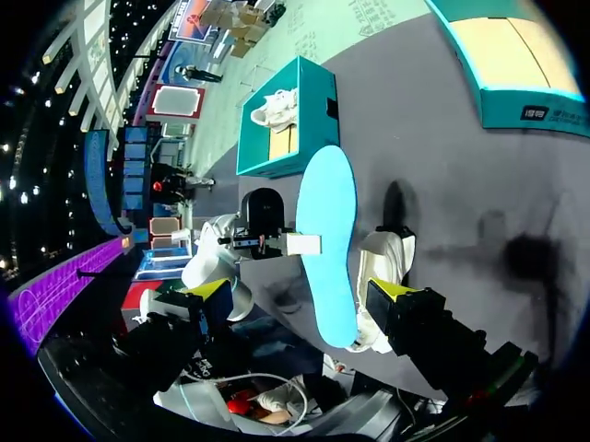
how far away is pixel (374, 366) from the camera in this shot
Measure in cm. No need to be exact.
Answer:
38 cm
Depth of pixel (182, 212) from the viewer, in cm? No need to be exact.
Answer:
647 cm
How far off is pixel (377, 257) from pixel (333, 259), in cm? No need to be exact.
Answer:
16 cm
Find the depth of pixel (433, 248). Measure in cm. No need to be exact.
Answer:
31 cm
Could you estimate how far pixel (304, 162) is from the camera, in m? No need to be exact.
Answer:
0.49 m
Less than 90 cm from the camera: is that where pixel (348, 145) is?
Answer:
yes
